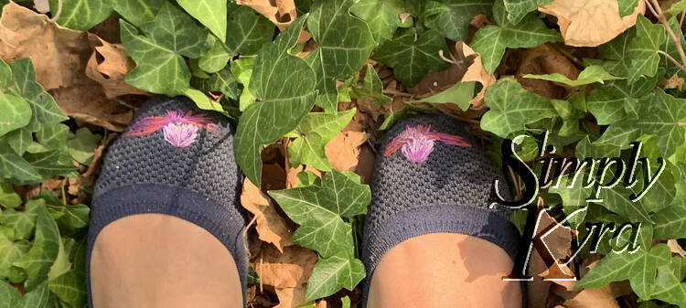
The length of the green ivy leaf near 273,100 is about 9.3 cm.
